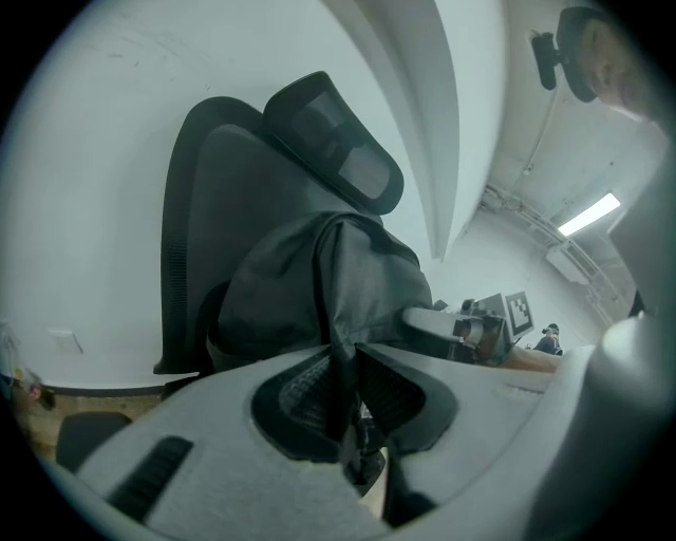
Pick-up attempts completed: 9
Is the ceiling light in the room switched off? No, it is lit.
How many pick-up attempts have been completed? 9 attempts
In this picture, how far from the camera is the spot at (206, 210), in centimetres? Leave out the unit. 19.9
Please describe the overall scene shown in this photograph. The photograph is a fisheye view of an indoor room with white walls, in which a black mesh office chair with a headrest supports a dark bag. A gripper is in the foreground, and part of a person is visible at the upper right. A lit ceiling light and another person can be seen in the background.
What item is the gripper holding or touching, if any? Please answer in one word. Bag
